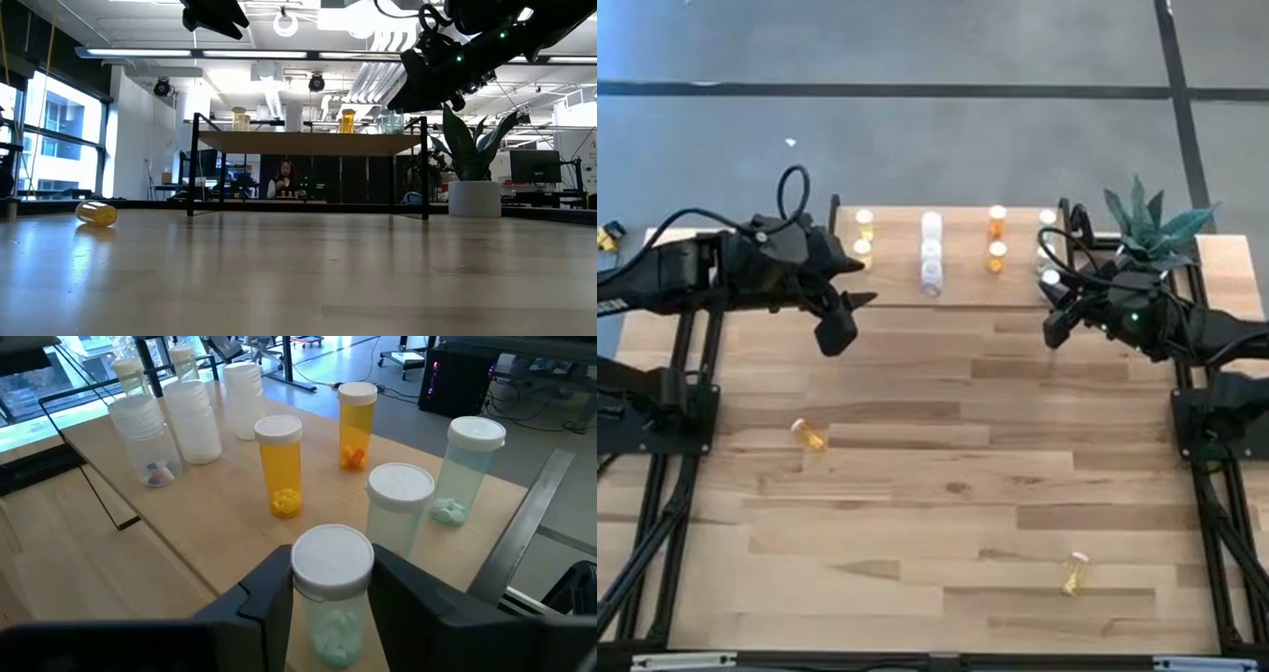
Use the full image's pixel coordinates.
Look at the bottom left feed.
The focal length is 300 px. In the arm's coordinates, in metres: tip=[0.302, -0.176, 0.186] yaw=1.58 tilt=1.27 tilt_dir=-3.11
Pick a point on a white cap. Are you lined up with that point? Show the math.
White cap: at (333, 560)
Going straight down, the gripper lands at: (333, 555)
Gap right in the picture ≈ -0.001 m
Gap up in the picture ≈ -0.013 m
Picture right, in the arm's axes = (cos(yaw), sin(yaw)) = (cos(1.58), sin(1.58)) = (-0.009, 1.000)
Picture up, in the arm's axes = (-sin(yaw), cos(yaw)) = (-1.000, -0.009)
Move = gap right × picture right + gap up × picture up = -0.001 × (-0.009, 1.000) + (-0.013) × (-1.000, -0.009) = (0.013, -0.001) m
New position = tip + move = (0.302, -0.176) + (0.013, -0.001) = (0.315, -0.177) m
Distance to move = √(0.013² + (-0.001)²) = 0.013 m
Lined up (within 0.02 m)? 0.013 < 0.02, so yes
